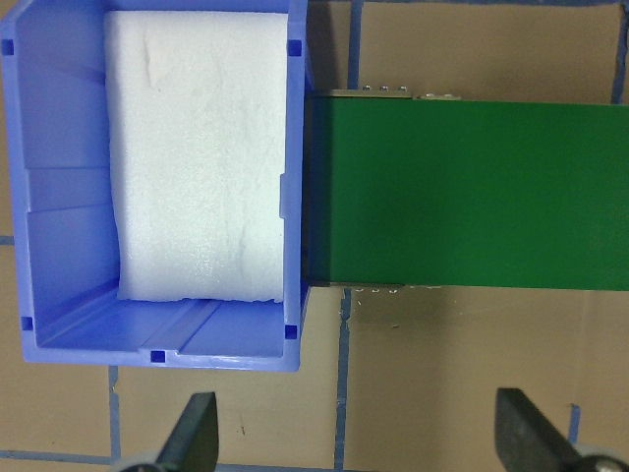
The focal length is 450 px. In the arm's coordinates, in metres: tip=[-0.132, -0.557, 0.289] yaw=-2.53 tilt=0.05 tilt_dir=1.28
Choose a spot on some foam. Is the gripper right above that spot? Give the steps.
Foam: pixel (198, 78)
Going straight down, the gripper lands at: (342, 272)
Offset right in the picture ≈ -0.126 m
Offset up in the picture ≈ 0.164 m
Picture right, in the arm's axes = (cos(yaw), sin(yaw)) = (cos(-2.53), sin(-2.53)) = (-0.819, -0.574)
Picture up, in the arm's axes = (-sin(yaw), cos(yaw)) = (0.574, -0.819)
Move = offset right * picture right + offset up * picture up = -0.126 * (-0.819, -0.574) + 0.164 * (0.574, -0.819) = (0.197, -0.062) m
New position = tip + move = (-0.132, -0.557) + (0.197, -0.062) = (0.065, -0.619) m
Length of the move = sqrt(0.197^2 + (-0.062)^2) = 0.207 m
Lined up (within 0.02 m)? 0.207 >= 0.02, so no
